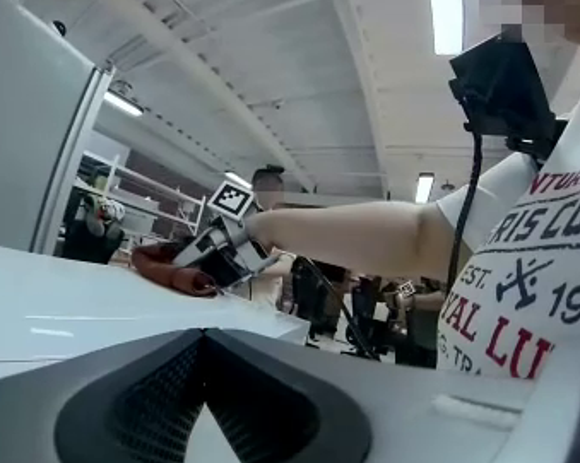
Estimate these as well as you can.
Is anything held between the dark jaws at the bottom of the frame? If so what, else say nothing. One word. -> Nothing
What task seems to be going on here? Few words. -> Handling a reddish-brown item with a handheld gripper
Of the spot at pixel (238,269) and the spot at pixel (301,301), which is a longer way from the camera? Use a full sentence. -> Between the spot at pixel (238,269) and the spot at pixel (301,301), the more distant from the lens is the spot at pixel (301,301).
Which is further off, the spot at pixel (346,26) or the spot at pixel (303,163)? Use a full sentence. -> Of the two, the spot at pixel (346,26) and the spot at pixel (303,163), the farther is the spot at pixel (303,163).
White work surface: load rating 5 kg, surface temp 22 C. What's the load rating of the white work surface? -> 5 kg
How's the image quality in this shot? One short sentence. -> It's a bit soft and grainy, with wide-angle distortion and bright ceiling lights.
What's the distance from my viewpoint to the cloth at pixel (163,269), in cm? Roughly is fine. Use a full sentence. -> From the lens, the cloth at pixel (163,269) is about 39 cm away.
